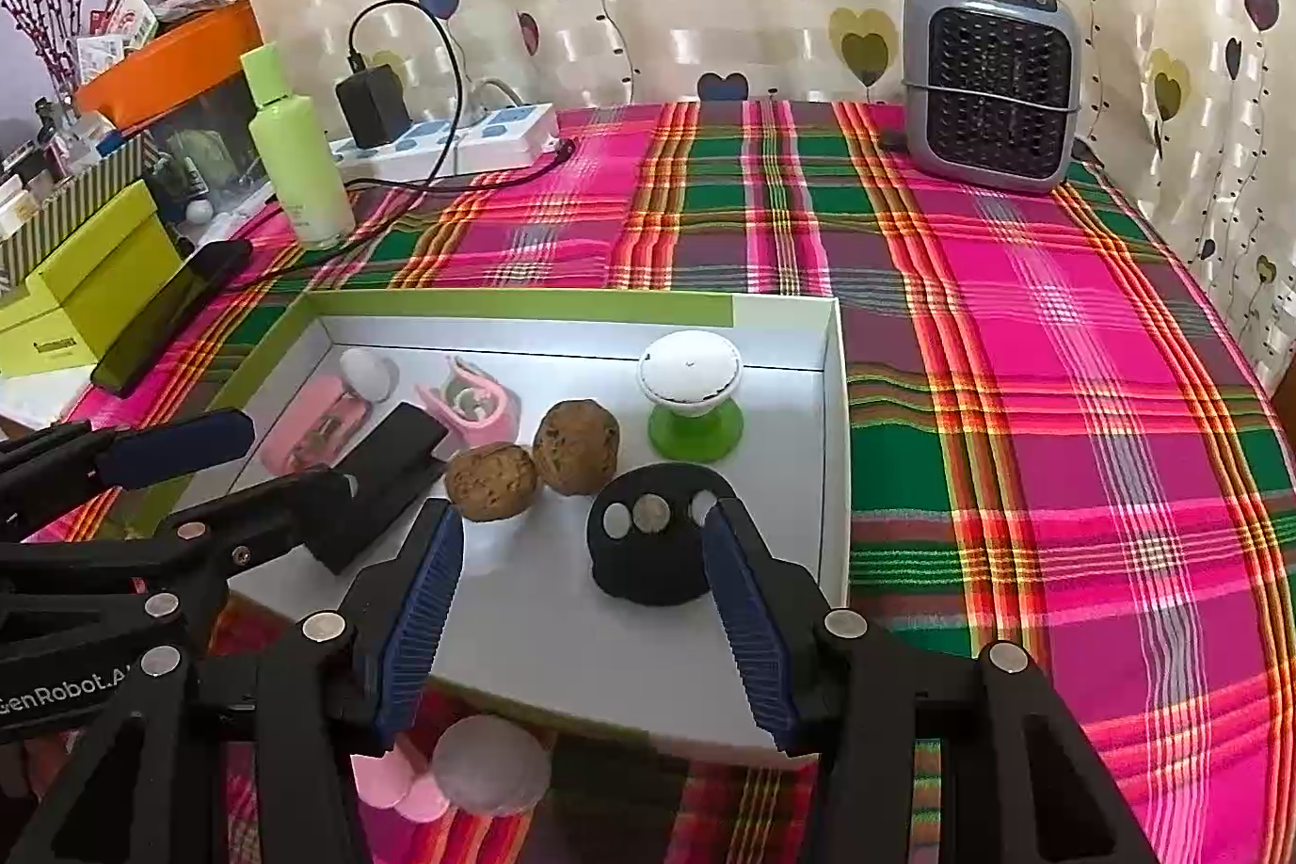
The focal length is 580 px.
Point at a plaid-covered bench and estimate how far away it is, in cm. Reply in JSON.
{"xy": [1052, 395], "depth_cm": 17.2}
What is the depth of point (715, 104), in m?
0.443
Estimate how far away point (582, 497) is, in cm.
19.0
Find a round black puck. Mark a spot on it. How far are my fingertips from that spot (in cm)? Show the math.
Where the fingertips would meet: pixel (582, 528), depth: about 12.9 cm
Round black puck: pixel (650, 545), depth: about 15.2 cm
Ahead = object depth - fingertip depth = 15.2 - 12.9 = 2.3 cm
Right of the fingertips: about 1.9 cm
Down from the fingertips: about 1.2 cm
Straight-line distance = sqrt(ahead^2 + right^2 + down^2) = sqrt(2.3^2 + 1.9^2 + 1.2^2) = 3.2 cm
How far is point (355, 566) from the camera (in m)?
0.184
